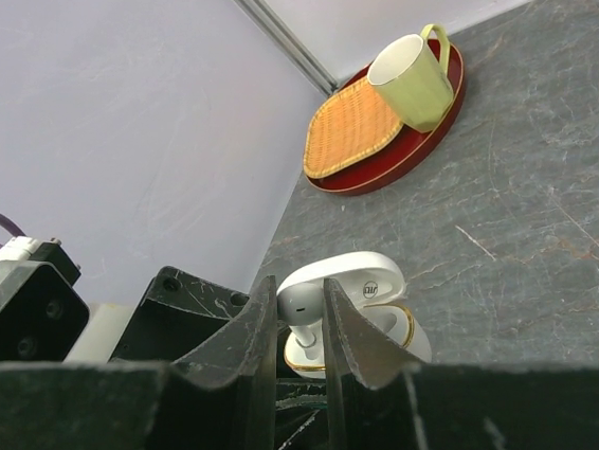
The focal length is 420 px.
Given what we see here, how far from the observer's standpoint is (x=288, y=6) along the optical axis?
797 millimetres

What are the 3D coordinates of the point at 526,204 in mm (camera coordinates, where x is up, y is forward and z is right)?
(21, 418, 233)

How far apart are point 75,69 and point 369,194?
46.6 cm

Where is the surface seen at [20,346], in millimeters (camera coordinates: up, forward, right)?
(-47, 158, -107)

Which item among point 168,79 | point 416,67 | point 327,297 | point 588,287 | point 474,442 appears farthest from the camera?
point 168,79

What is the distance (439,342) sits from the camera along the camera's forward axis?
406 millimetres

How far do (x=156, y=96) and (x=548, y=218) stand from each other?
23.37 inches

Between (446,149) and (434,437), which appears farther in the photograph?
(446,149)

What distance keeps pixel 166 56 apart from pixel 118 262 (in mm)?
349

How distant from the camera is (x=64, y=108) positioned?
0.596 metres

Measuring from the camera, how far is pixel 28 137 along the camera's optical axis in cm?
56.6

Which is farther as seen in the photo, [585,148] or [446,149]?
[446,149]

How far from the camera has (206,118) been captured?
0.741 meters

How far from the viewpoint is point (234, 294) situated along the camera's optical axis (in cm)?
19.8

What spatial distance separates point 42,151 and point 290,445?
570 mm

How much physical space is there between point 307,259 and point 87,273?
32.3 centimetres

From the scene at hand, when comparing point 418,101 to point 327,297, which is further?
point 418,101

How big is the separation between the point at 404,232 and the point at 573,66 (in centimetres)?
27.1

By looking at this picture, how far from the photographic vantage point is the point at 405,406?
3.7 cm

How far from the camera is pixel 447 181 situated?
0.512 metres

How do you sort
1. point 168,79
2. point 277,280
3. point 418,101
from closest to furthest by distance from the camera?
point 418,101 → point 277,280 → point 168,79

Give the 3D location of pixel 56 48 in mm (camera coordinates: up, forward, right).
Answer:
(251, 593, -345)

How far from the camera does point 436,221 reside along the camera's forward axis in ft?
1.608
